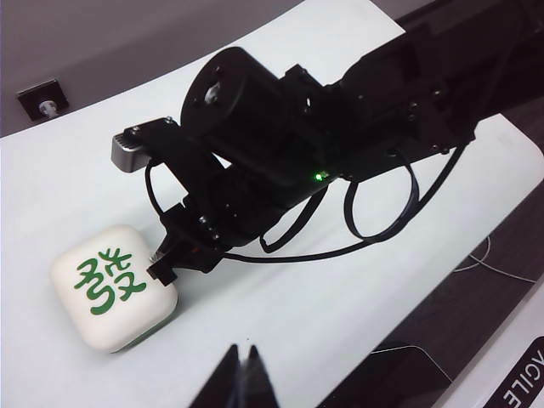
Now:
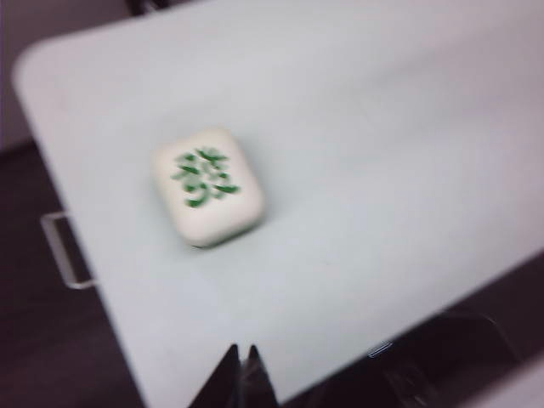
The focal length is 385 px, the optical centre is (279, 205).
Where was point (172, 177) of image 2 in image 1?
[74, 286]
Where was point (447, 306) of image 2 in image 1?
[365, 360]
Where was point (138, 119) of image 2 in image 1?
[34, 226]
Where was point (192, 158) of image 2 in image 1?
[95, 263]
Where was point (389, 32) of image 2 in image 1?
hidden
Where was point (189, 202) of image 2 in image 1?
[95, 310]
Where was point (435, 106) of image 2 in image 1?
hidden
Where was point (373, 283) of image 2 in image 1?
[295, 352]
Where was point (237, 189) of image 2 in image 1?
[145, 286]
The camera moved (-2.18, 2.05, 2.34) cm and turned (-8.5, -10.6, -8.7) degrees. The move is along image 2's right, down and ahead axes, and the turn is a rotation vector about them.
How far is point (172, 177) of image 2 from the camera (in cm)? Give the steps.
In image 1: (74, 286)
Lens distortion: small
Without the rotation = (74, 286) rotated by (8.5, 10.6, 8.7) degrees = (155, 200)
Disparity in y = 200 − 177 = 23 px
Pixels from centre = 200 − 205 = -5 px
Depth = (focal length × move down − pixels from centre × move ahead) / disparity = (385 × 2.05 − (-5) × 2.34) / 23 = (789.25 − (-11.7)) / 23 = 800.95 / 23 = 34.8 cm
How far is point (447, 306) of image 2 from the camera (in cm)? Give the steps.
In image 1: (365, 360)
Lens distortion: small
Without the rotation = (365, 360) rotated by (8.5, 10.6, 8.7) degrees = (416, 320)
Disparity in x = 416 − 447 = -31 px
Pixels from centre = 416 − 279 = 137 px
Depth = (focal length × move right − pixels from centre × move ahead) / disparity = (385 × (-2.18) − 137 × 2.34) / (-31) = (-839.3 − 320.58) / (-31) = -1159.88 / (-31) = 37.4 cm
